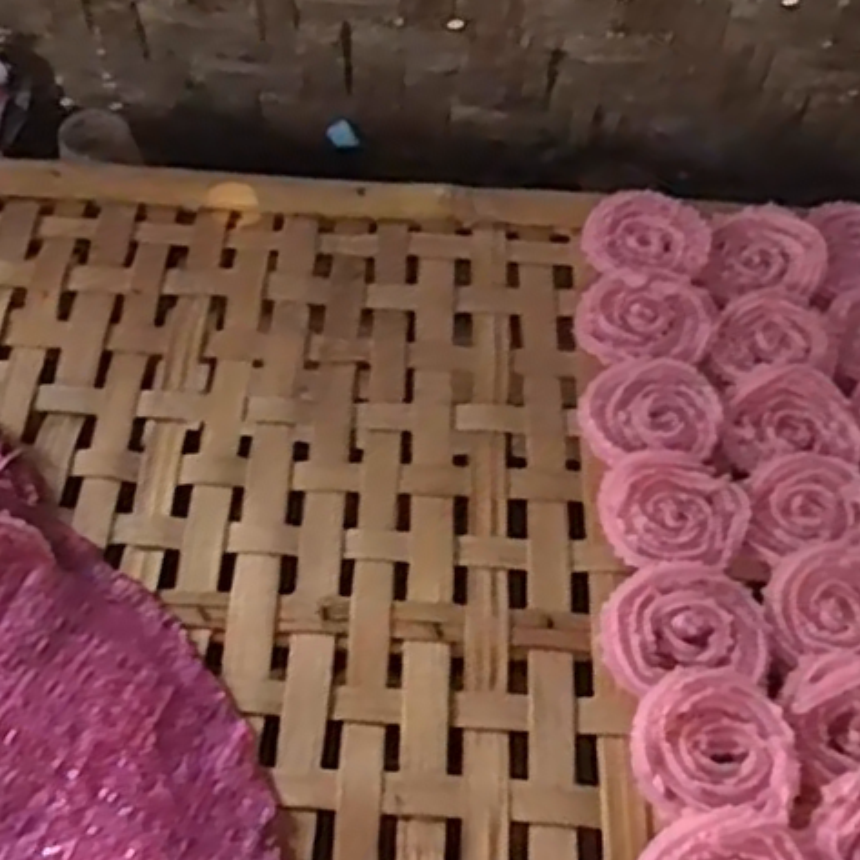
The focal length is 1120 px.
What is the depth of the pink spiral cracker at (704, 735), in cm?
51.6
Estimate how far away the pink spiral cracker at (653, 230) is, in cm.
69.4
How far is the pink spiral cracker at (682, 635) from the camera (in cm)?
55.1
